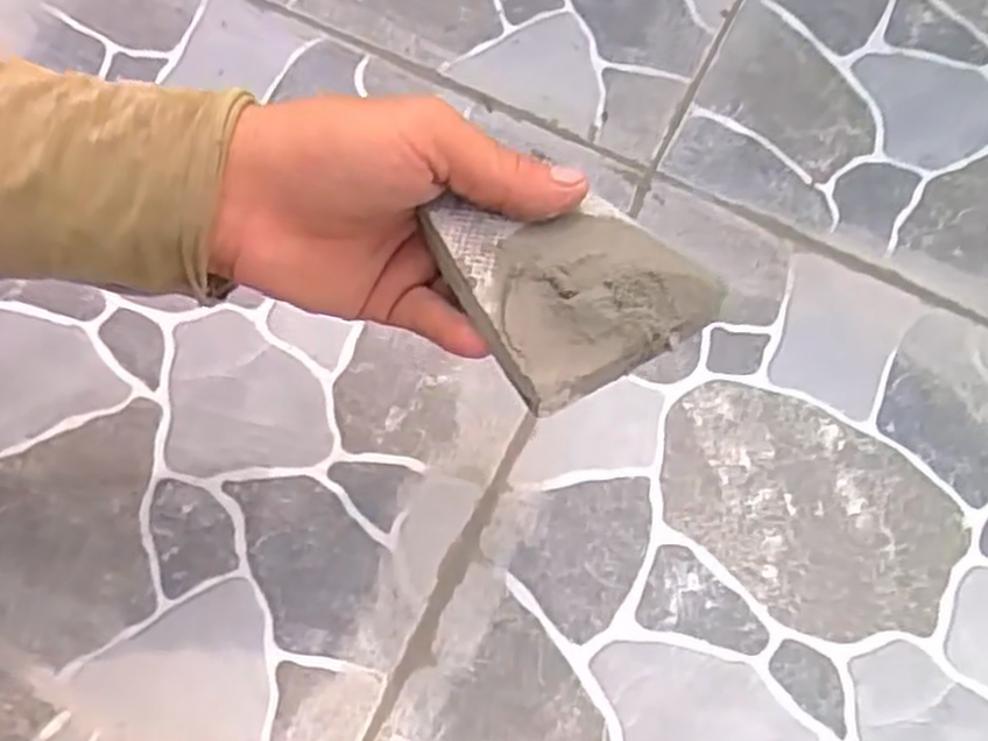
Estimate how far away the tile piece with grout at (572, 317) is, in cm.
32.7
